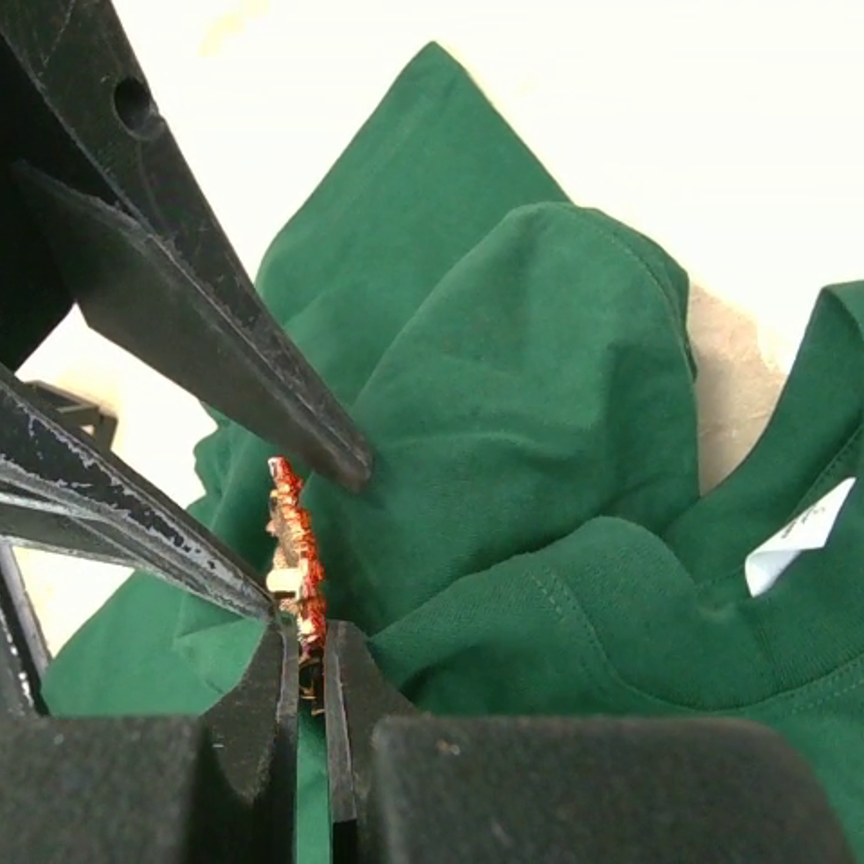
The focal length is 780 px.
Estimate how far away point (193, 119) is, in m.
0.42
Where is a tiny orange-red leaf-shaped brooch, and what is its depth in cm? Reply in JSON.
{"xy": [292, 580], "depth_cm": 13.5}
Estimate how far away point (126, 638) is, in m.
0.39
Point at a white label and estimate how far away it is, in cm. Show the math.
Pixel: (807, 531)
Opposite edges: (747, 581), (842, 504)
Span in the image = √((842 − 747)² + (581 − 504)²) = 122 px
Physical span ≈ 2.7 cm
Distance = focal length × physical span ÷ span in the image = 780 × 2.7 ÷ 122 = 17.3 cm
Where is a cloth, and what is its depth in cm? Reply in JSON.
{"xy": [611, 575], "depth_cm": 16.1}
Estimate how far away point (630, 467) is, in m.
0.20
